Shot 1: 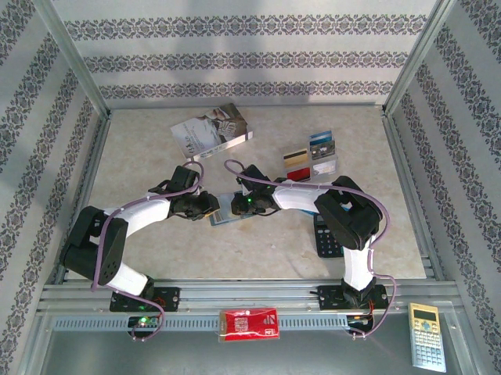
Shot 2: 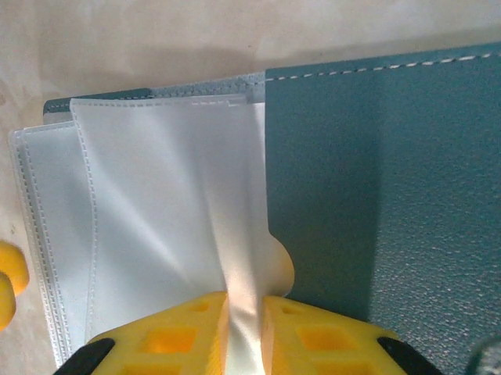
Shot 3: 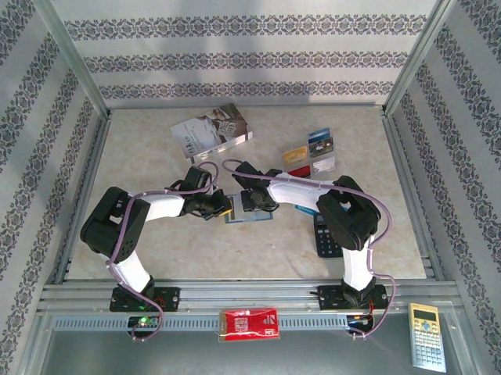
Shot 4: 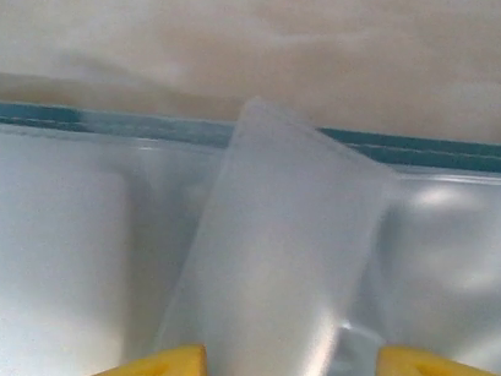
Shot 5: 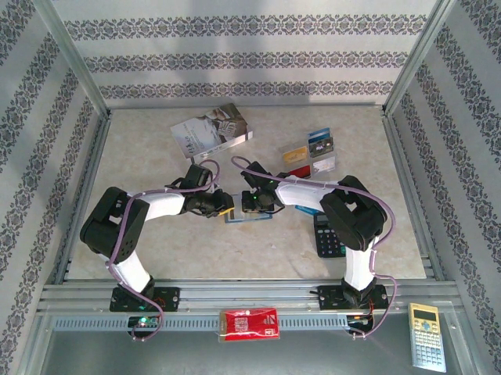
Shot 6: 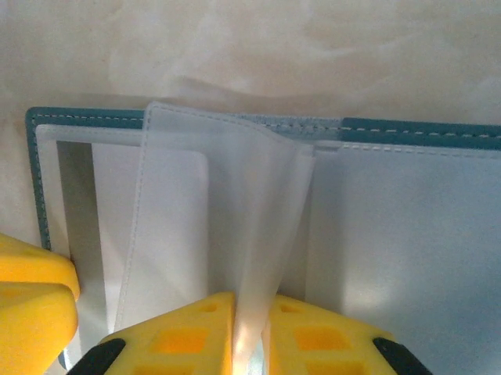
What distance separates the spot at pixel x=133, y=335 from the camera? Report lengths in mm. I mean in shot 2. approximately 65 mm
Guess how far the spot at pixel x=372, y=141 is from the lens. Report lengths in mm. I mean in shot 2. approximately 68 mm
